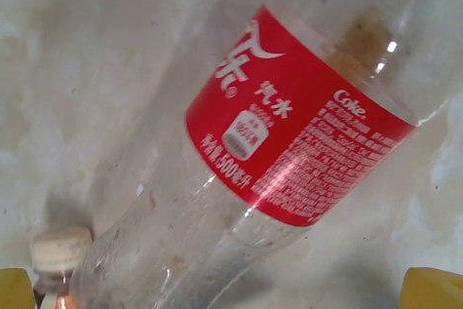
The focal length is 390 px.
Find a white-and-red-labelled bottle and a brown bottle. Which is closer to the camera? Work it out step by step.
White-and-red-labelled bottle: pixel (280, 165), depth: about 10.7 cm
Brown bottle: pixel (57, 251), depth: about 20.7 cm
Compare the depths: 10.7 < 20.7
Answer: white-and-red-labelled bottle
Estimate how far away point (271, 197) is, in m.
0.112
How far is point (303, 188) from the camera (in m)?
0.110
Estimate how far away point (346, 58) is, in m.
0.098
